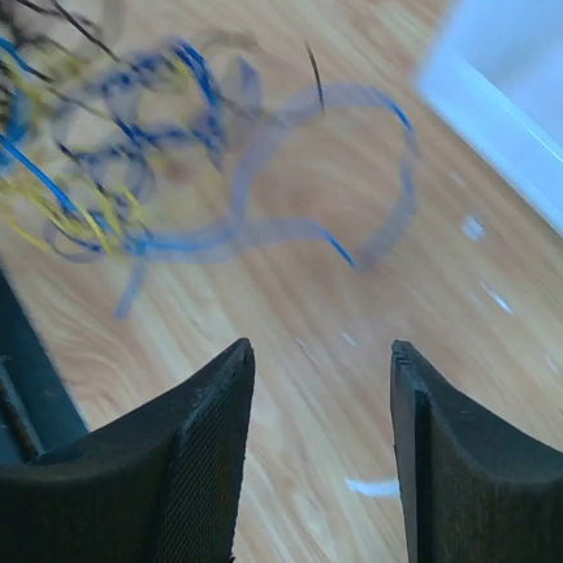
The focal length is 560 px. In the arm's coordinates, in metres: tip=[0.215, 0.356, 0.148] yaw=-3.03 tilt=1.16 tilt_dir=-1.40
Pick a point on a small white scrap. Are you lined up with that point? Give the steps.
Small white scrap: pixel (376, 486)
Where the gripper would land, going straight down: (371, 399)
Gap right in the image ≈ 0.001 m
Gap up in the image ≈ -0.041 m
Image right, in the arm's axes = (cos(yaw), sin(yaw)) = (cos(-3.03), sin(-3.03)) = (-0.994, -0.111)
Image up, in the arm's axes = (-sin(yaw), cos(yaw)) = (0.111, -0.994)
Move = gap right × image right + gap up × image up = 0.001 × (-0.994, -0.111) + (-0.041) × (0.111, -0.994) = (-0.006, 0.041) m
Target = tip + move = (0.215, 0.356) + (-0.006, 0.041) = (0.209, 0.397) m
Length of the move = √((-0.006)² + 0.041²) = 0.041 m
Lined up (within 0.02 m)? 0.041 ≥ 0.02, so no
